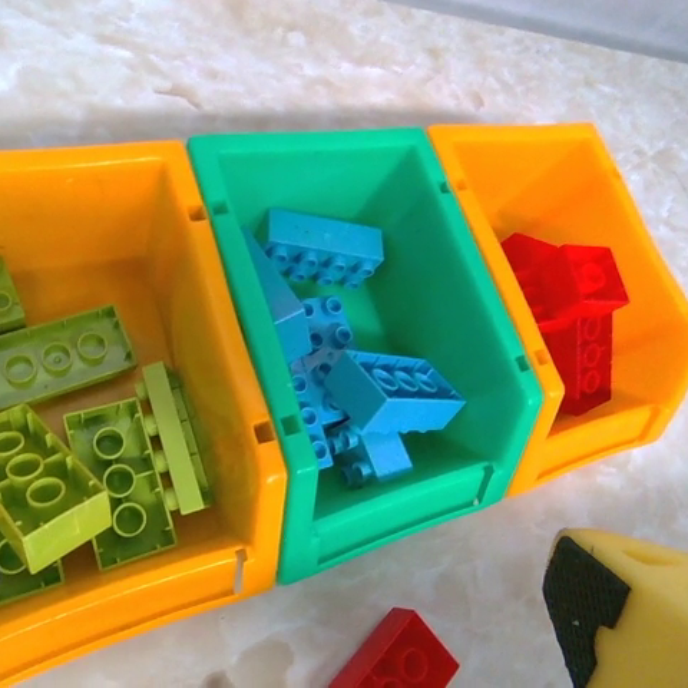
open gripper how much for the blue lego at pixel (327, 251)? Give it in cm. My estimate is 3 cm.
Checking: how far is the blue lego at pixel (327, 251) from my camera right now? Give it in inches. Looks like 11 in.
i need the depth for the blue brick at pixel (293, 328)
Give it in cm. About 24 cm.
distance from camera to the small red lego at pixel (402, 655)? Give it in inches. About 9 in.
